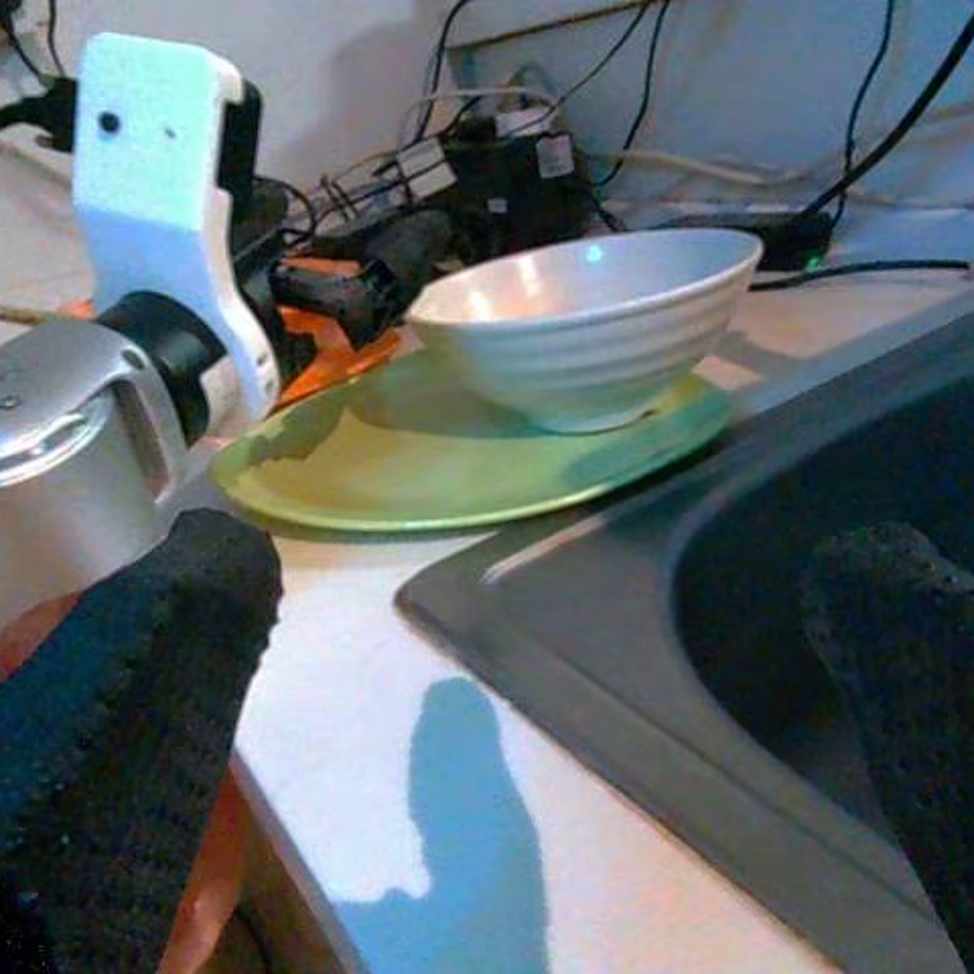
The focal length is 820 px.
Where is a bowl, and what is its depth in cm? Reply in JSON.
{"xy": [587, 323], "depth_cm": 30.2}
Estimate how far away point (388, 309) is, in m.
0.340
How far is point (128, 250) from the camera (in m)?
0.239
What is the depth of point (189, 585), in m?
0.079
